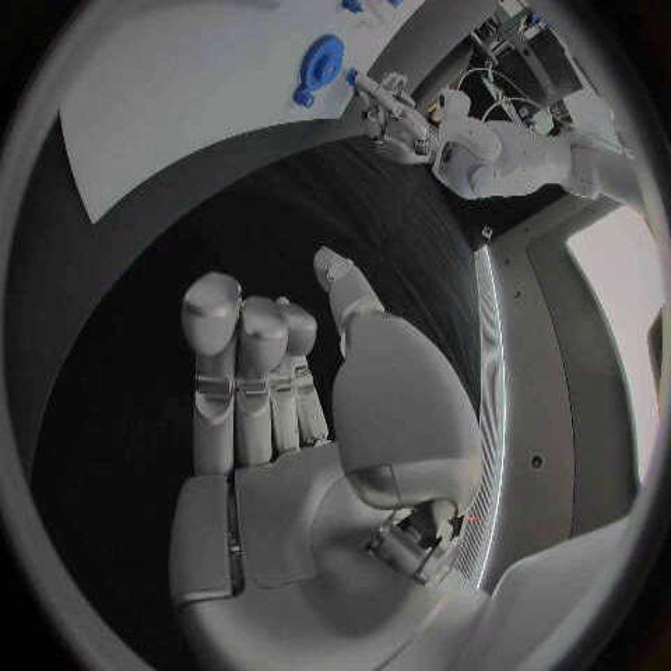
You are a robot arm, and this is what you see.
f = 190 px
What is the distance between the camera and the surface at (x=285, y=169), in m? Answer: Looks like 0.798 m.
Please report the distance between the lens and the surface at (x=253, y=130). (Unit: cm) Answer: Its depth is about 16.4 cm.
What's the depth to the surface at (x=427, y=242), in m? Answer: Close to 1.416 m.
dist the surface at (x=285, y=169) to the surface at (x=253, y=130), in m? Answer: My estimate is 0.800 m.
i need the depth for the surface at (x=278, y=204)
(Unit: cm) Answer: Estimated at 74.9 cm.
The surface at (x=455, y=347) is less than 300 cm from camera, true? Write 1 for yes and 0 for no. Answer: 1
